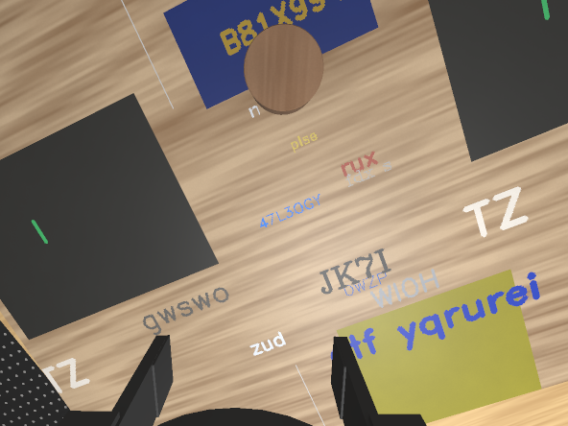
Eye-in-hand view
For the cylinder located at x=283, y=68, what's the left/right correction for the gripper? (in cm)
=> It comes to 1.3 cm to the right.
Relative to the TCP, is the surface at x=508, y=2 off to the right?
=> Yes
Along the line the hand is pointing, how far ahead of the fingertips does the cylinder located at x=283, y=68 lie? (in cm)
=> I'd say 4.3 cm.
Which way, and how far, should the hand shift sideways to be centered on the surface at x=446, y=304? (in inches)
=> My estimate is 4.7 in to the right.
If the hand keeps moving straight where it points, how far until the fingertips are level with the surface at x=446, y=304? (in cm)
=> Around 7.1 cm forward.
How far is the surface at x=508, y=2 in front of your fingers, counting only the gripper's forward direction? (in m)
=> Roughly 0.067 m ahead of the tips.
